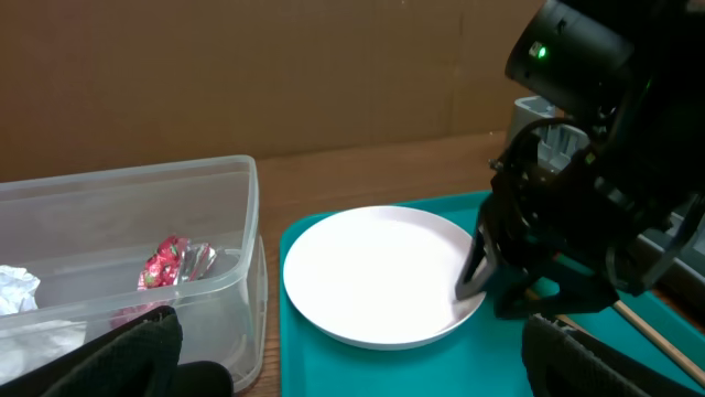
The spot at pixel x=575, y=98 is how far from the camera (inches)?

Roughly 7.3 in.

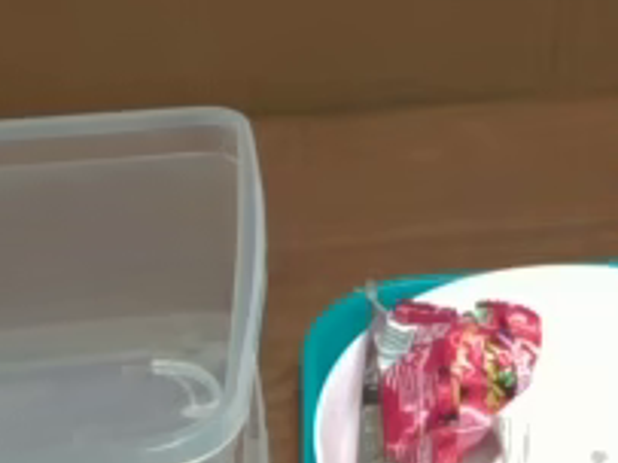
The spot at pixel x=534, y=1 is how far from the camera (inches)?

Roughly 23.1 in.

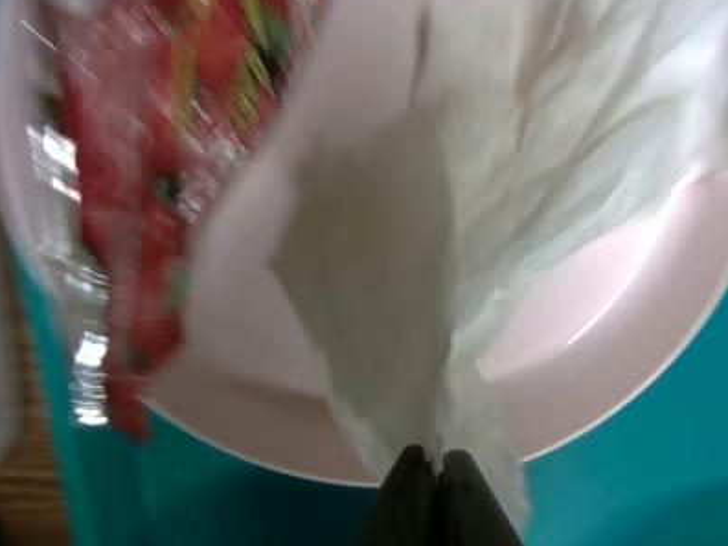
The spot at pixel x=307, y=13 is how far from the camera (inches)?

Roughly 5.4 in.

